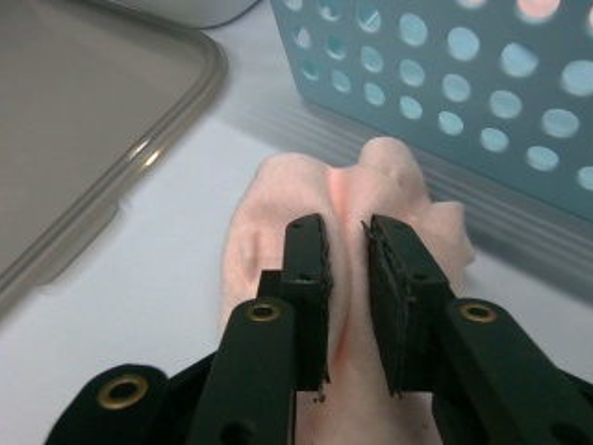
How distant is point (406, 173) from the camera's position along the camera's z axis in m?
0.10

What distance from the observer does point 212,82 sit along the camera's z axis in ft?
0.65

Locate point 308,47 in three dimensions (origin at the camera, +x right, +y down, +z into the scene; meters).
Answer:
(0.005, -0.065, 0.149)

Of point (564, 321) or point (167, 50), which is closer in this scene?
point (564, 321)

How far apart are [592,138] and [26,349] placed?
0.625 feet

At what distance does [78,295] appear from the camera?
0.15 m

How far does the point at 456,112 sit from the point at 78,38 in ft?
0.75

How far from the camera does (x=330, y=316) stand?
91mm

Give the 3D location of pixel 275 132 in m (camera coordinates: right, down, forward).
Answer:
(-0.009, -0.039, 0.176)

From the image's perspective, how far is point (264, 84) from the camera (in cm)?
19.4

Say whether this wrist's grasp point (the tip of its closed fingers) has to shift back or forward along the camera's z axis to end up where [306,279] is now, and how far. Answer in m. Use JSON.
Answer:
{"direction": "back", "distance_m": 0.037}

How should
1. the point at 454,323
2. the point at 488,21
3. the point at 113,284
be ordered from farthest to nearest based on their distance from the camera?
the point at 113,284 > the point at 488,21 > the point at 454,323

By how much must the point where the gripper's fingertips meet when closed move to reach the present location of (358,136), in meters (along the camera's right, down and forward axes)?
(0.013, -0.042, 0.053)

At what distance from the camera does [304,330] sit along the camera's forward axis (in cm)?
7.5

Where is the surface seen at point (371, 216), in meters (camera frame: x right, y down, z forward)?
(0.018, -0.002, 0.097)

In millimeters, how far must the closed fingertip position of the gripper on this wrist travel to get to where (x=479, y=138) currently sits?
60

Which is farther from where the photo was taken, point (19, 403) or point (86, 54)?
point (86, 54)

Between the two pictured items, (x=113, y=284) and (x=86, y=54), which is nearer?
(x=113, y=284)

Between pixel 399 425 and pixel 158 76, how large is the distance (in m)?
0.20

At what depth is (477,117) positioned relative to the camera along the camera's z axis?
0.401ft

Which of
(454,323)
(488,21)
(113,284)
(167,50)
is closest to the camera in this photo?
(454,323)

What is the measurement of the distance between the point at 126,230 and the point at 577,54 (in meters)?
0.16

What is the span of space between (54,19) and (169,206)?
0.612ft

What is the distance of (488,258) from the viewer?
0.422ft

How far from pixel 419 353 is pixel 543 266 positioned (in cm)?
7.6

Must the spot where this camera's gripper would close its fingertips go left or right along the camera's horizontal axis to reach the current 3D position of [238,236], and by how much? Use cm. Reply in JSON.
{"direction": "left", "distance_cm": 2.8}

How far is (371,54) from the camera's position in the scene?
13.0cm
